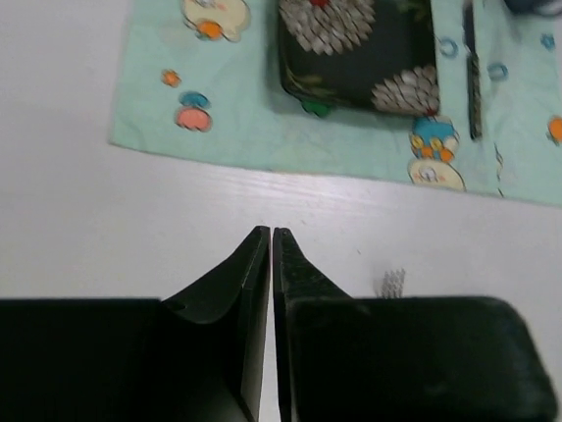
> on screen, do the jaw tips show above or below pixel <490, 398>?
In the frame, the jaw tips are above pixel <490, 398>.
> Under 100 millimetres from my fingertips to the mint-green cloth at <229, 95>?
no
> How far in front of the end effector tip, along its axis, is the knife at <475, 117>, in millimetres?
Still 281 millimetres.
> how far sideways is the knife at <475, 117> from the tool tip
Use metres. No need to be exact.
For the knife at <475, 117>: 0.24 metres to the right.
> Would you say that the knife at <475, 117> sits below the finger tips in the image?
No.
